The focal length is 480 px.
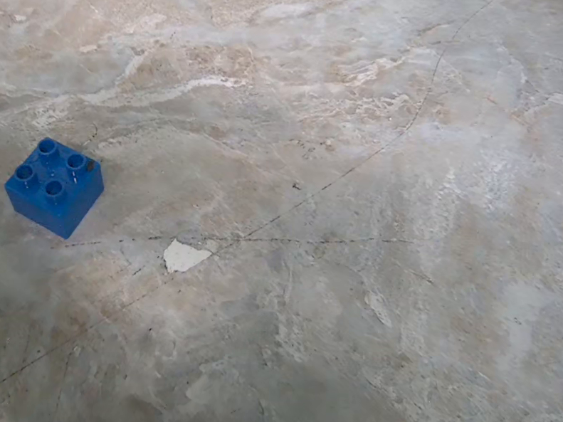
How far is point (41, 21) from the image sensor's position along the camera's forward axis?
27.9 centimetres

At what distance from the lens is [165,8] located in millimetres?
308

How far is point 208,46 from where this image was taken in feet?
0.97

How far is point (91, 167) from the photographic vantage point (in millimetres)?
207

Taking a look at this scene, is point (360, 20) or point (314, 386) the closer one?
point (314, 386)

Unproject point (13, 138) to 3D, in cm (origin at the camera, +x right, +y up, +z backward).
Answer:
(-14.0, 3.6, -22.7)

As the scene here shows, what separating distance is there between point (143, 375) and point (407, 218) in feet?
0.47

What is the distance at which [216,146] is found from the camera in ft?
0.83

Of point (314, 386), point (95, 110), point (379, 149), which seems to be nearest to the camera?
point (314, 386)

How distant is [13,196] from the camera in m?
0.20

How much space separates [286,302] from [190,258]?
0.04 m

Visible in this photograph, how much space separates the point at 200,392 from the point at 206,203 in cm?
8.4

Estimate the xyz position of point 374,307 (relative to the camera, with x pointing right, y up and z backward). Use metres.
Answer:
(0.037, -0.039, -0.225)

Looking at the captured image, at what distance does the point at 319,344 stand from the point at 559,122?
19.8 centimetres

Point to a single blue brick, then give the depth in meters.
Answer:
(54,186), 0.195 meters

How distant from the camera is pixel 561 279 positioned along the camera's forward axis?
0.26m

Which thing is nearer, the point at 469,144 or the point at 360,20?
the point at 469,144

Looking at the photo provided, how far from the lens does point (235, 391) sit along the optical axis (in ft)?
0.62
